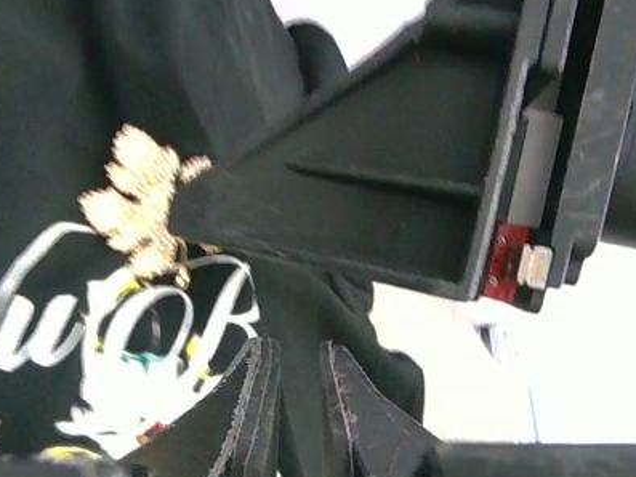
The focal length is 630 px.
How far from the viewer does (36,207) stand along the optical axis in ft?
0.49

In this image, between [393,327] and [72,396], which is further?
[393,327]

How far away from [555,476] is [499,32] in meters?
0.12

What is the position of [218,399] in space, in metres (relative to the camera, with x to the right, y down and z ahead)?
(-0.016, 0.026, 0.101)

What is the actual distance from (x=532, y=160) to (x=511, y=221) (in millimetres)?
14

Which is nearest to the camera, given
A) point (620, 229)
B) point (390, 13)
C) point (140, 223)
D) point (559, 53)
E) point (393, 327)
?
point (559, 53)

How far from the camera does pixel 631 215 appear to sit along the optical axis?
0.15 meters

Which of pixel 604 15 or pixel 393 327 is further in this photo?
pixel 393 327

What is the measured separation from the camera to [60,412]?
13.5 centimetres

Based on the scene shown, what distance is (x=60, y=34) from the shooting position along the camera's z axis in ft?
0.58

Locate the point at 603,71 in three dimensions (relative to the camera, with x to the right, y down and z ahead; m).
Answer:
(0.059, -0.034, 0.131)

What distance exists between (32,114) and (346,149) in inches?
3.15

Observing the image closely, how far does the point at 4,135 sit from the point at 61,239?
2.8 cm

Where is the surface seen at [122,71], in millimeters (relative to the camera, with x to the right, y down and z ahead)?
(-61, -52, 198)

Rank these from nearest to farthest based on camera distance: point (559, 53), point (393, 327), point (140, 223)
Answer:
1. point (559, 53)
2. point (140, 223)
3. point (393, 327)

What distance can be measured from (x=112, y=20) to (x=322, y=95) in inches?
3.60

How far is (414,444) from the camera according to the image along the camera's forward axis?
8.3 centimetres

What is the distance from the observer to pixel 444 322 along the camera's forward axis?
42.3 cm

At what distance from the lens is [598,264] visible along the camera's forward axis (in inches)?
20.44

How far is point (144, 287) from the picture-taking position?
171mm

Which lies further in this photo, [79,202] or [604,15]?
[79,202]

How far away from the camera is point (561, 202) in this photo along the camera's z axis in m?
0.13

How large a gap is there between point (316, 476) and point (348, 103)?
0.391 ft
